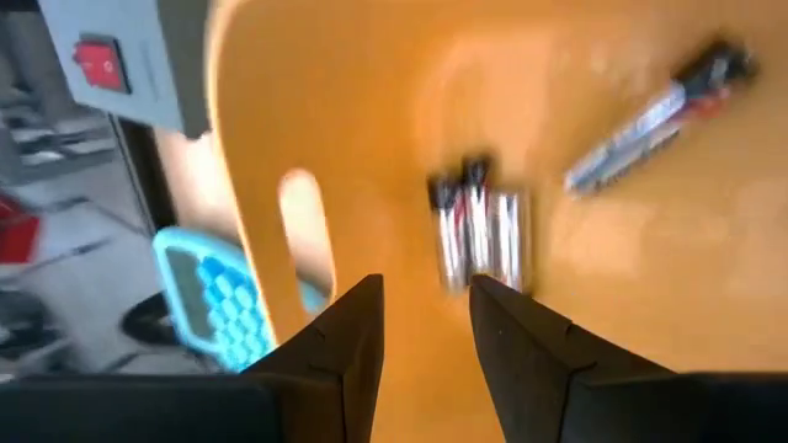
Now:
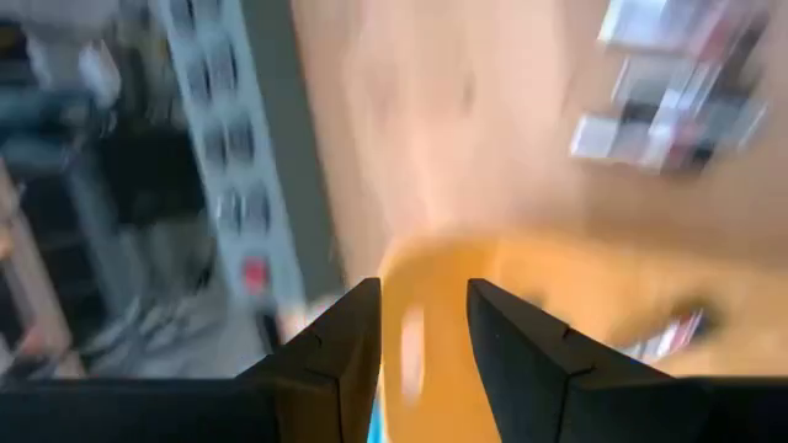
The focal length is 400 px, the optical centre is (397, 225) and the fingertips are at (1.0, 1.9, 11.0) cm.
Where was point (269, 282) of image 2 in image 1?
[130, 93]
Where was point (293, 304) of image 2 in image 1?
[172, 133]
